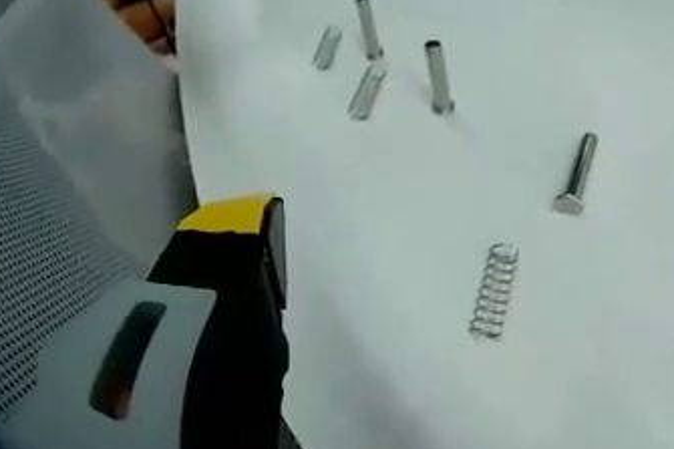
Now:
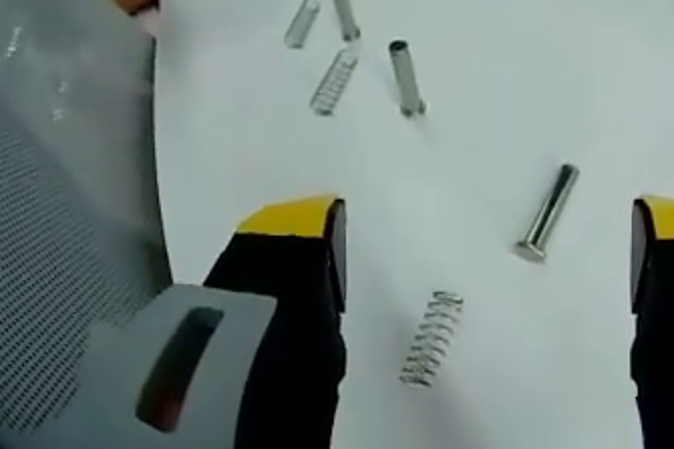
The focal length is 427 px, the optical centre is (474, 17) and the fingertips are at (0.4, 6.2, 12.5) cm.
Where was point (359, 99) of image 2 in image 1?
[389, 105]
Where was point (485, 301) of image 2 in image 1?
[534, 253]
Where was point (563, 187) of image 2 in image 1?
[587, 151]
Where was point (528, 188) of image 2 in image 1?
[557, 156]
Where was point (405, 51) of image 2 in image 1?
[438, 49]
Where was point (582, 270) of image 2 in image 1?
[616, 216]
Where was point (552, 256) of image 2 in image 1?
[587, 207]
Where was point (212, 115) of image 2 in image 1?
[248, 129]
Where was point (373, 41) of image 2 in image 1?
[397, 58]
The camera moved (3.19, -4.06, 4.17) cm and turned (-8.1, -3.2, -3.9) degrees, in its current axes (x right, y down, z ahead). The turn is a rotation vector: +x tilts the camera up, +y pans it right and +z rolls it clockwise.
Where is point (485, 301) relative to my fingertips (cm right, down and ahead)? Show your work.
Match in image 1: (534, 253)
Lens distortion: too large to triangulate
Estimated depth ≈ 17.6 cm
Right of the camera ≈ 0.6 cm
Down from the camera ≈ 13.9 cm
Offset = (right, down, depth) - fingertips = (0.6, 13.9, 17.6) - (0.4, 6.2, 12.5) = (0.2, 7.7, 5.1) cm
Between the fingers? no
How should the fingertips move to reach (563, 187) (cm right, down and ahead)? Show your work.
Match in image 1: (587, 151)
Lens distortion: noticeable, but triangulation still works here
Without the rotation = (587, 151) rotated by (8.1, 3.2, 3.9) degrees = (601, 97)
Shift in y = 97 - 187 = -90 px
Pixels from centre = 97 - 17 = 80 px
Depth = (focal length * move down - pixels from centre * move ahead) / shift = (427 * (-4.06) - 80 * 4.17) / (-90) = (-1733.62 - 333.6) / (-90) = -2067.22 / (-90) = 23.0 cm
Right of the camera ≈ 5.2 cm
Down from the camera ≈ 9.8 cm
Offset = (right, down, depth) - fingertips = (5.2, 9.8, 23.0) - (0.4, 6.2, 12.5) = (4.8, 3.6, 10.5) cm
Between the fingers? no
